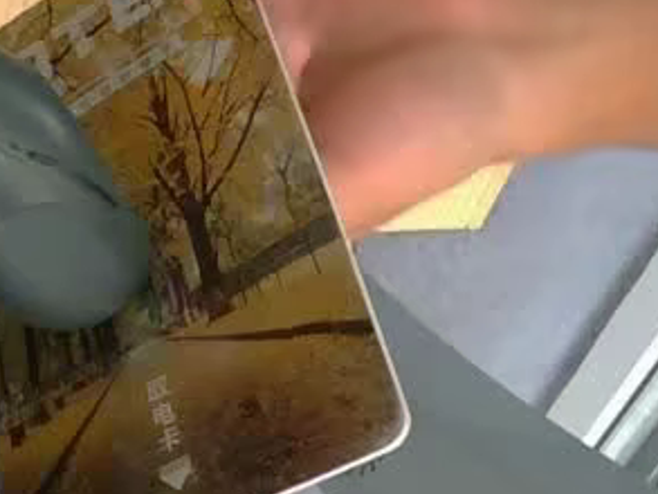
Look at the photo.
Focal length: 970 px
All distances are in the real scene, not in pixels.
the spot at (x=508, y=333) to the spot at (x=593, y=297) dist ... 0.5 meters
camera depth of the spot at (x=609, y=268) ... 3.4 meters
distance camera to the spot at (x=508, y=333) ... 3.1 meters
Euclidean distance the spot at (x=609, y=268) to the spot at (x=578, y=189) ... 0.6 meters
